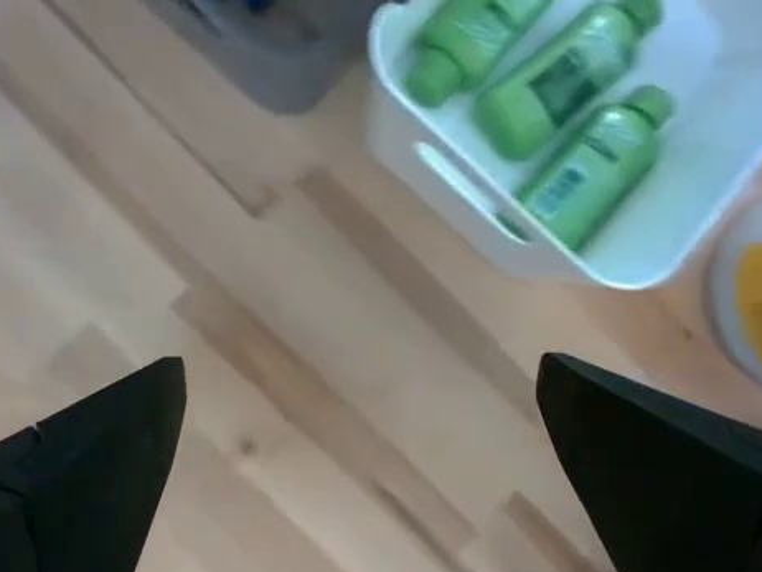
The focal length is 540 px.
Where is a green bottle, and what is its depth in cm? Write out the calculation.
Location: (584, 60)
Opposite edges: (551, 42), (596, 97)
Apparent size = sqrt((596 - 551)^2 + (97 - 42)^2) = 71 px
True size: about 3.3 cm
Distance from the camera = focal length * true size / apparent size = 540 * 3.3 / 71 = 25.1 cm
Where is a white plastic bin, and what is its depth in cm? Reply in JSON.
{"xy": [746, 56], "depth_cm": 26.6}
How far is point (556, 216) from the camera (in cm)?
24.0
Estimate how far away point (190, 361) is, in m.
0.252
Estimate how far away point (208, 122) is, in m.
0.258
